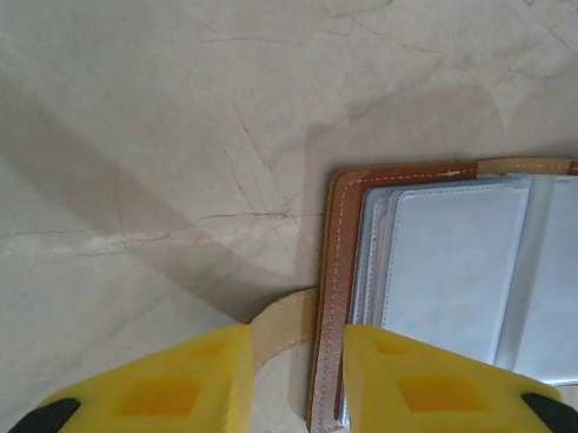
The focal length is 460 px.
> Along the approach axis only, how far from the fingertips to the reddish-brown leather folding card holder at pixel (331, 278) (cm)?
Close to 5.3 centimeters.
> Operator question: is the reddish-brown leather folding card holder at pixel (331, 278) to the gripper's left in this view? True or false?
False.
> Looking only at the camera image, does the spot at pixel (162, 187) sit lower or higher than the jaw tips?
In the camera image, the spot at pixel (162, 187) appears higher than the jaw tips.
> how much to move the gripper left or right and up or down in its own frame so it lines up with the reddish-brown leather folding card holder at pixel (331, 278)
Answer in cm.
Shift 1.1 centimeters right and 2.5 centimeters down.
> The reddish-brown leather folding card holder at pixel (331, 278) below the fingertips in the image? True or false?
False.
